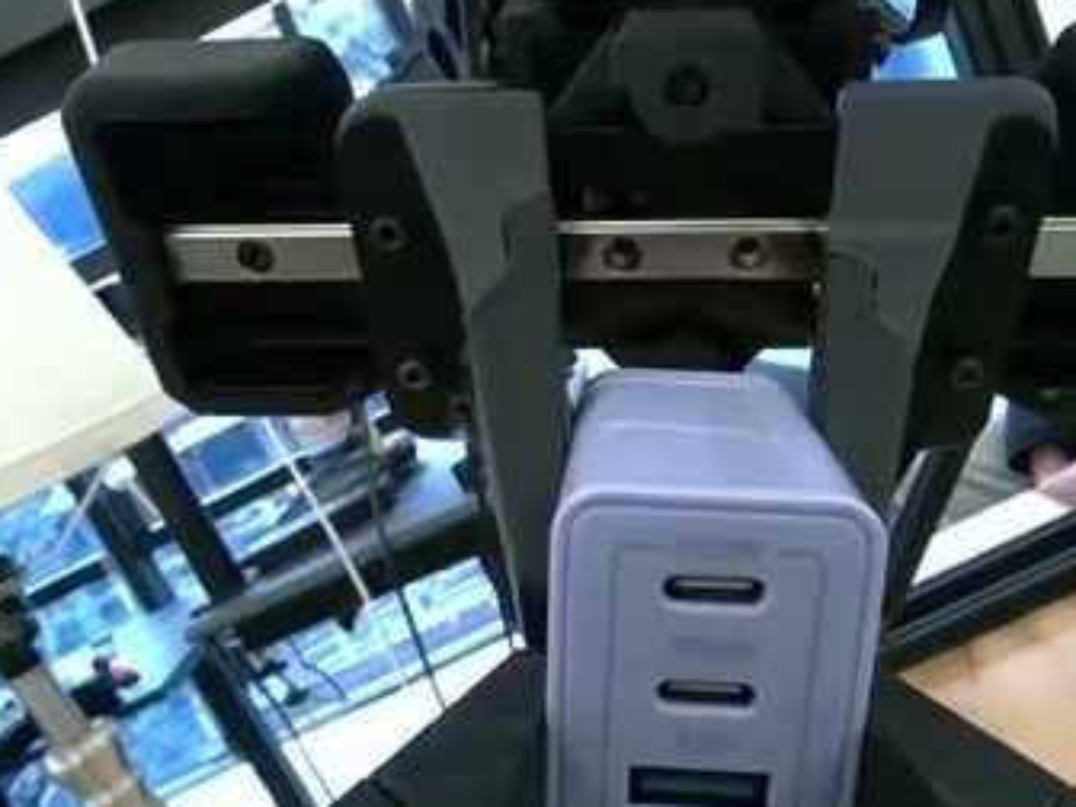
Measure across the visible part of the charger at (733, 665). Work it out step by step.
True span ≈ 2.7 cm
Opposite edges: (549, 656), (869, 673)
Apparent span = √((869 - 549)² + (673 - 656)²) = 320 px
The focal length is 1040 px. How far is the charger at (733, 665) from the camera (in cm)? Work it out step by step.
Distance = focal length · true span / apparent span = 1040 · 2.7 / 320 = 8.8 cm
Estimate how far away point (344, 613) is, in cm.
116.0
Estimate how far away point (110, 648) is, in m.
2.189
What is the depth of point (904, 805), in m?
0.080
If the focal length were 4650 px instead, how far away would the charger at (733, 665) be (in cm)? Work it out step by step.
Distance = focal length · true span / apparent span = 4650 · 2.7 / 320 = 39.2 cm
